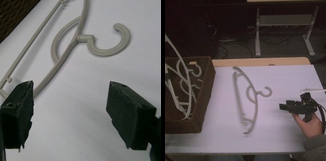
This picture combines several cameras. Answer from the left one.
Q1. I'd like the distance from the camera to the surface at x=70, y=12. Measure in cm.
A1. approx. 33.1 centimeters

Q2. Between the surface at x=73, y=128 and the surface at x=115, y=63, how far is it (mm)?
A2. approx. 106 millimeters

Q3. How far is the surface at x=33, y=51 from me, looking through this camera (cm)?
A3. approx. 30.3 centimeters

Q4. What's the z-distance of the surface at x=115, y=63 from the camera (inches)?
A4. approx. 8.5 inches

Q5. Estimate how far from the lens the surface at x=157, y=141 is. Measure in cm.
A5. approx. 7.1 centimeters

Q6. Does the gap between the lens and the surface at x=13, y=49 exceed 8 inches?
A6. yes

